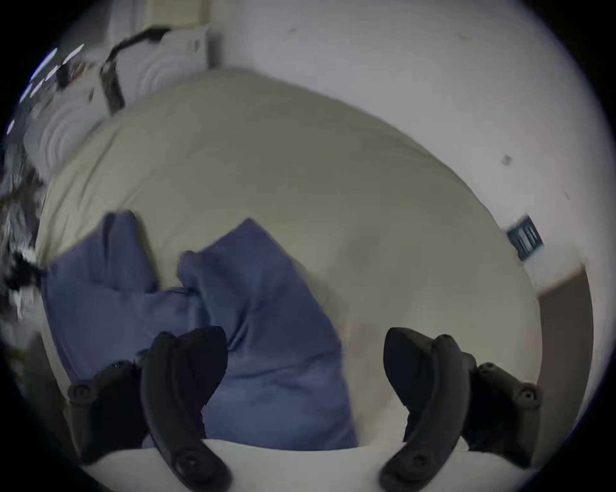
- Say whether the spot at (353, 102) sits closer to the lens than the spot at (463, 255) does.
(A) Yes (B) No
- B
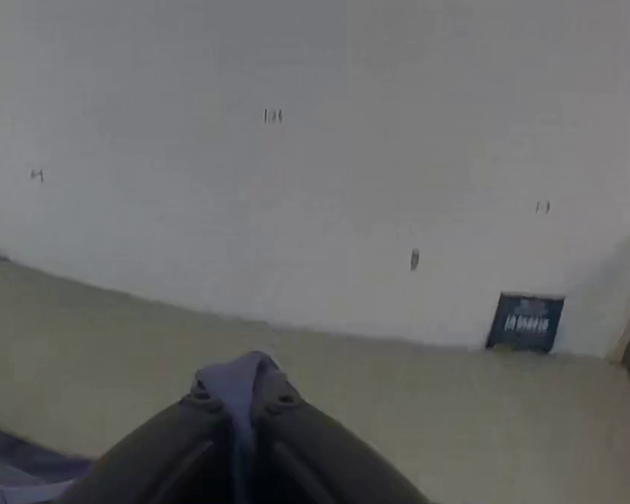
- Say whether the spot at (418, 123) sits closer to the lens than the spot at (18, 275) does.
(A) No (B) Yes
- B
